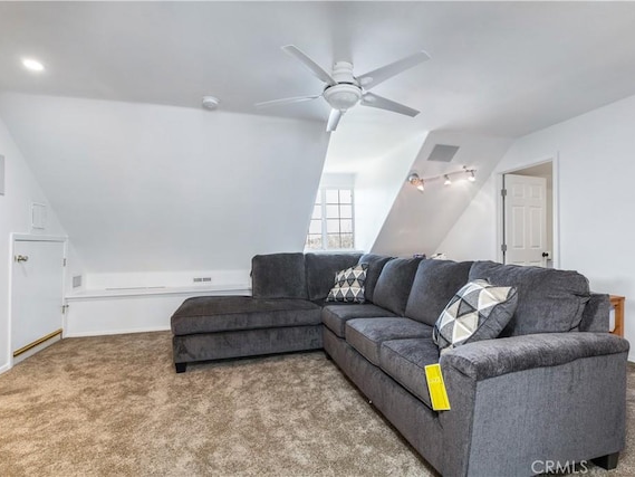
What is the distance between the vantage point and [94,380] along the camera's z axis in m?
2.73

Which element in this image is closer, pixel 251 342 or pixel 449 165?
pixel 251 342

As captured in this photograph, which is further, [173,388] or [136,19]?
[173,388]

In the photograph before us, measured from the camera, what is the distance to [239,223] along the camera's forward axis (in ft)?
14.3

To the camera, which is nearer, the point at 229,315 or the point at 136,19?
the point at 136,19

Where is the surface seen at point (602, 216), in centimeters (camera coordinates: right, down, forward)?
(284, -22, 321)

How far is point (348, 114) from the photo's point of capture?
10.8ft

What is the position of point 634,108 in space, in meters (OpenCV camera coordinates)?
(2.91, -1.19, 2.95)

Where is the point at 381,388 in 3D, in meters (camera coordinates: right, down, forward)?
(0.38, 0.89, 1.96)

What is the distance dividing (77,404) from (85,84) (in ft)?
7.80

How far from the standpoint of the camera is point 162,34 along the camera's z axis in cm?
203

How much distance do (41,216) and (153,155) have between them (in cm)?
131

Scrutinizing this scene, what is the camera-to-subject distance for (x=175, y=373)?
284 centimetres

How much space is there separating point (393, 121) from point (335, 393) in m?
2.69

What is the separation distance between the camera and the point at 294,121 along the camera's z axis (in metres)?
3.45

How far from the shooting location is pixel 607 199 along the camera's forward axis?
316 cm

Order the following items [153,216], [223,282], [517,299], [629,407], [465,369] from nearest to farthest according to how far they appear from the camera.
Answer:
[465,369]
[517,299]
[629,407]
[153,216]
[223,282]

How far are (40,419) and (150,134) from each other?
2.43 m

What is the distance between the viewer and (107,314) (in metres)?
4.13

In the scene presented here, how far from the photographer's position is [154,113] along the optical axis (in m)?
3.11

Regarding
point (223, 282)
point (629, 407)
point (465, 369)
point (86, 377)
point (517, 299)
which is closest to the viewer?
point (465, 369)

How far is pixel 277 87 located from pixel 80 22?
127cm

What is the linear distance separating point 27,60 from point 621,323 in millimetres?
5131
